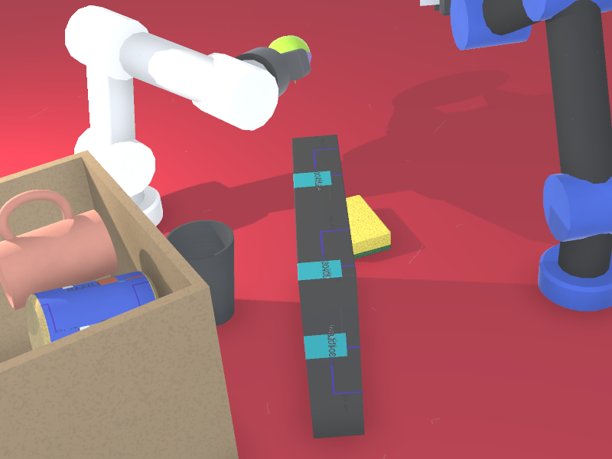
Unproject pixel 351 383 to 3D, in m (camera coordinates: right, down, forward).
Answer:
(0.043, 0.146, 0.827)

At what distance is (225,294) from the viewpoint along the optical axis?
3.290ft

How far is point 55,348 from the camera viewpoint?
0.673 m

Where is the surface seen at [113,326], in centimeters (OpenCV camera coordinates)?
(-15.3, 7.7, 69.1)

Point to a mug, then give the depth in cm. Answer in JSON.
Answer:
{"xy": [53, 250], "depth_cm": 80.5}

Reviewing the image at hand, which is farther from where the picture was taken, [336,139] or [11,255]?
[336,139]

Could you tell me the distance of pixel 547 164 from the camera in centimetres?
127.5

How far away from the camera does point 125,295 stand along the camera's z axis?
79.7cm

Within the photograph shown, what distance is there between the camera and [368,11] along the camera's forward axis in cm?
185.0

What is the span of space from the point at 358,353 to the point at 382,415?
11.4 centimetres

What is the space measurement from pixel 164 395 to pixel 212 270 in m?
0.237

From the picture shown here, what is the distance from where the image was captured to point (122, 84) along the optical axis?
1105 millimetres

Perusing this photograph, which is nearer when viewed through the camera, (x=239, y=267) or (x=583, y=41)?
(x=583, y=41)

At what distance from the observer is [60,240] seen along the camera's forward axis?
810 mm

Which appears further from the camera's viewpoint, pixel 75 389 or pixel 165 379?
pixel 165 379

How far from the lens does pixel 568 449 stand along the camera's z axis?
83.4 cm

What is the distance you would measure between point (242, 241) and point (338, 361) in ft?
1.276

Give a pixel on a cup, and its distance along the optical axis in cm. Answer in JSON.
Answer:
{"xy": [212, 266], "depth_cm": 96.5}

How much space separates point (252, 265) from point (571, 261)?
39.2 centimetres
